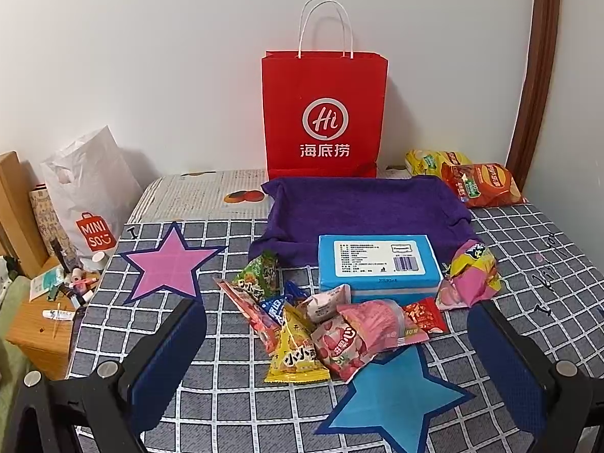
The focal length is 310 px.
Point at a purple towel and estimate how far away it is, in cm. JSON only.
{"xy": [310, 209], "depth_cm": 58.5}
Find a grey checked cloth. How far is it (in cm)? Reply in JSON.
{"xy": [236, 446], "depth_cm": 23.3}
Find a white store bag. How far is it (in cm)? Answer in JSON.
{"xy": [92, 186], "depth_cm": 49.6}
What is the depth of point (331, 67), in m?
0.51
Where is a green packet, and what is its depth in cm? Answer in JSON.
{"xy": [256, 277], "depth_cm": 37.8}
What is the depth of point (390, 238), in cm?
43.5
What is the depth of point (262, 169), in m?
0.72
